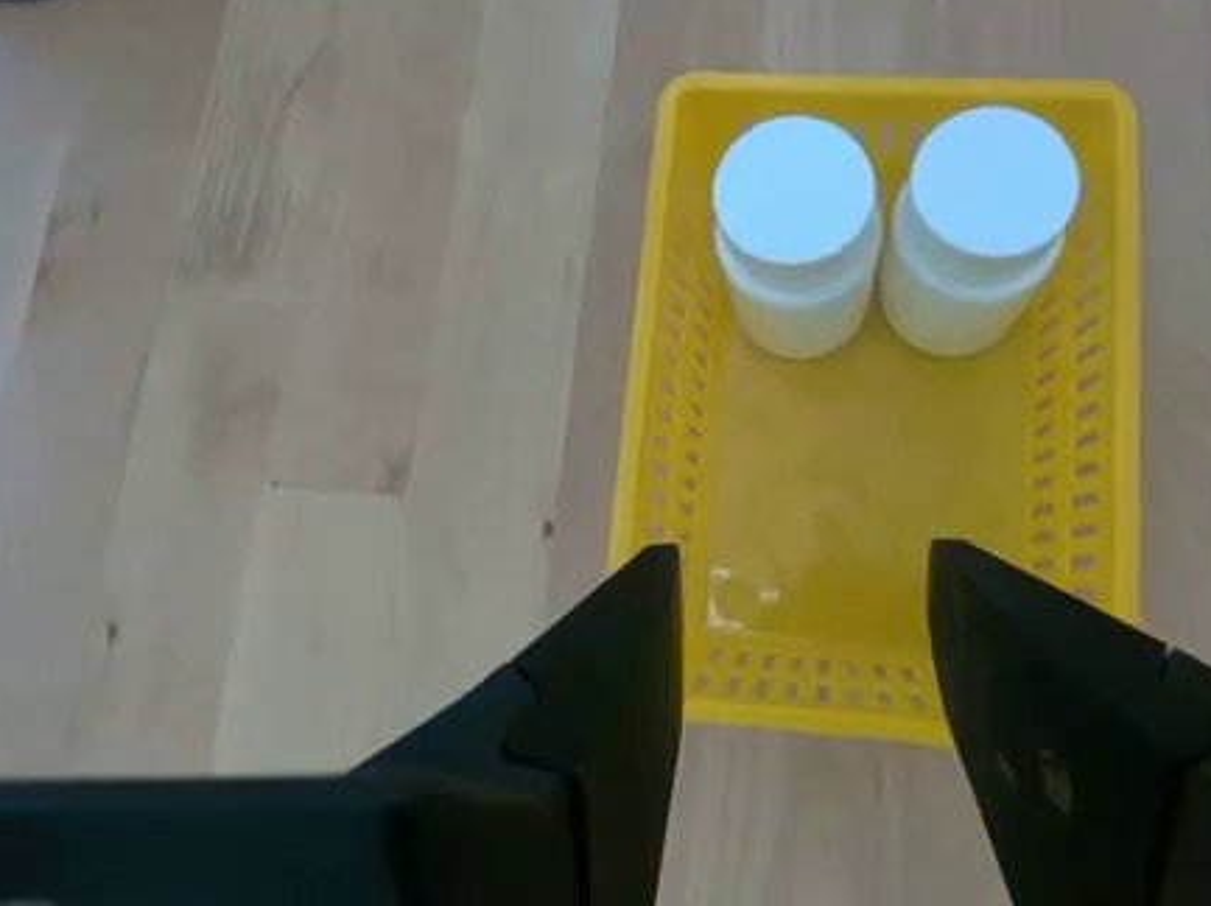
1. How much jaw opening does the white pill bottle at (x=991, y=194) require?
Approx. 0.037 m
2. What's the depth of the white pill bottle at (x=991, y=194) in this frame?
Approx. 0.193 m
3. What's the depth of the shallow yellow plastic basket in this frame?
Approx. 0.259 m
